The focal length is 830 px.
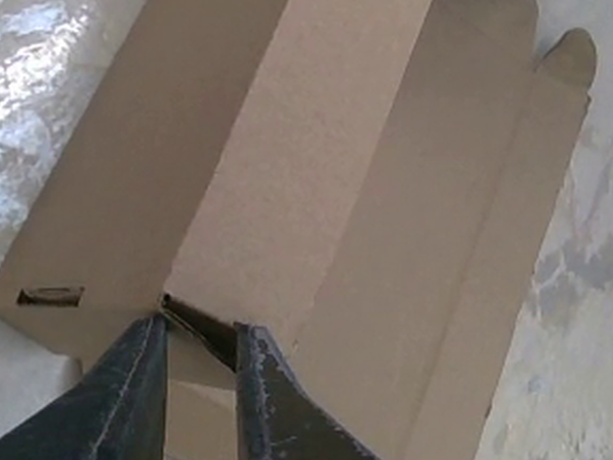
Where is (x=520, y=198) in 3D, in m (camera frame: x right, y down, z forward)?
(0.093, -0.014, 0.368)

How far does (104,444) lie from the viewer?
8.8 cm

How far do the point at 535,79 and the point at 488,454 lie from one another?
166 millimetres

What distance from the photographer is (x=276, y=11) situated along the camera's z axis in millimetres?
161

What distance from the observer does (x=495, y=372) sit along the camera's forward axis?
0.350 meters

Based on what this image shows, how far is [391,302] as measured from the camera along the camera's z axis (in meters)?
0.323

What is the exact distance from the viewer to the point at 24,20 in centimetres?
26.0

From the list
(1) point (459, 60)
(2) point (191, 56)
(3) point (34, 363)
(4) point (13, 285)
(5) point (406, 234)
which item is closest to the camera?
(2) point (191, 56)

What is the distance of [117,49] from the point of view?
27.6 centimetres

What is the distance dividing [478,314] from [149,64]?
18.5 centimetres

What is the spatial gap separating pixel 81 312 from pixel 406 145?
0.618 ft

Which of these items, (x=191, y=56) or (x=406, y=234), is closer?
(x=191, y=56)

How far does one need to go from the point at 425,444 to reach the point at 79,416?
249 millimetres

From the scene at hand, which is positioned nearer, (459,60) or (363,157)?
(363,157)

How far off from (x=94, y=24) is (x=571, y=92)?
23.0cm

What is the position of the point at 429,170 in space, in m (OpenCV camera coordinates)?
(0.049, -0.024, 0.340)

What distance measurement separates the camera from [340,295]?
0.311 metres

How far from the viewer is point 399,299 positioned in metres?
0.325

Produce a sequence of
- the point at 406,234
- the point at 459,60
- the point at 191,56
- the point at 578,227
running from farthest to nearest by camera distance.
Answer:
the point at 578,227 > the point at 459,60 > the point at 406,234 > the point at 191,56

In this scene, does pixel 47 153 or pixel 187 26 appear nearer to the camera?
pixel 187 26

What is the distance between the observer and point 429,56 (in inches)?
13.63

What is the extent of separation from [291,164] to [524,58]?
254 mm

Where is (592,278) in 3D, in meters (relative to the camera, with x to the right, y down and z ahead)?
(0.133, 0.022, 0.395)
